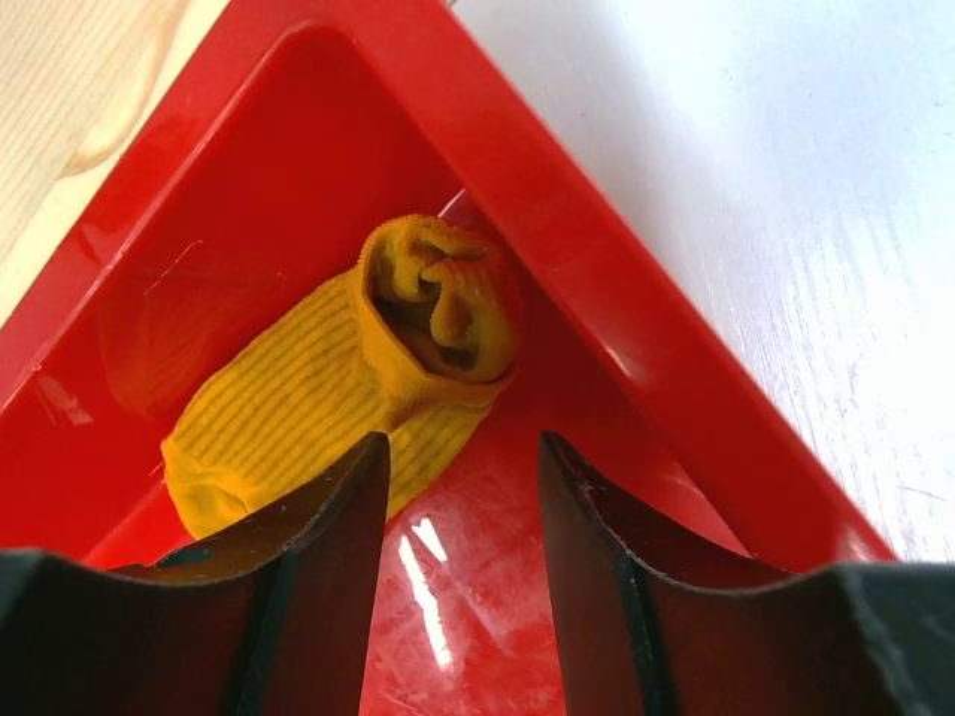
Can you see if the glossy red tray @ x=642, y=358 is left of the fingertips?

No.

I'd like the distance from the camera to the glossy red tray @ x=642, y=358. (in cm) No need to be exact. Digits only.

8

